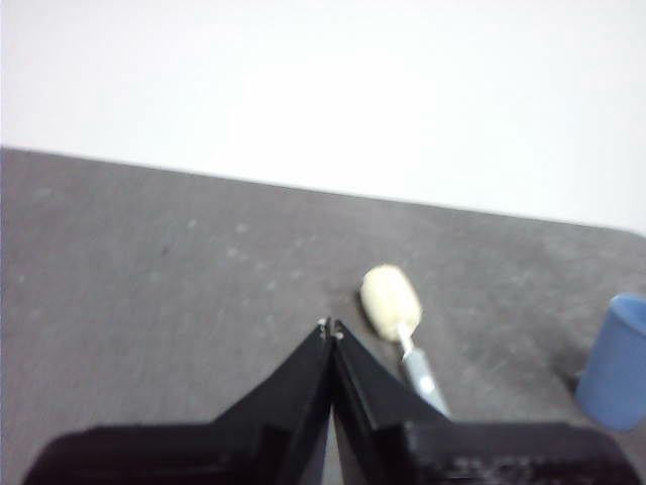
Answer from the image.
Query: In this wrist-cam shot, is the brush handle at (x=416, y=366) on the left or the right side of the fingers?
Result: right
Query: Which direction, up or down in its own view, must the hand go to point right at the brush handle at (x=416, y=366)?
Result: down
Query: Along the tool's pointing axis, how far past the tip is the brush handle at (x=416, y=366)? Roughly is fine.
Result: 25 cm
